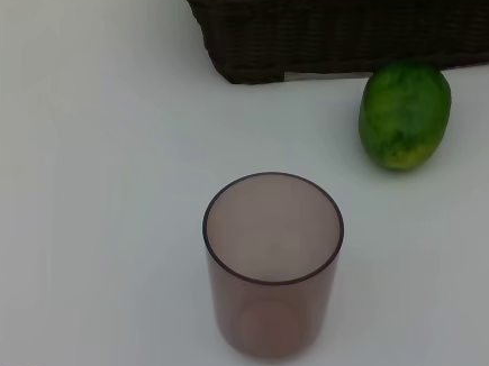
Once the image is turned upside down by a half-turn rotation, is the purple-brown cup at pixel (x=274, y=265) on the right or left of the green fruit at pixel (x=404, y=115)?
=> Right
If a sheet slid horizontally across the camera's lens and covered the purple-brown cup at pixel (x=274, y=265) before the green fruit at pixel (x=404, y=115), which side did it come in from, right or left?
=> Left
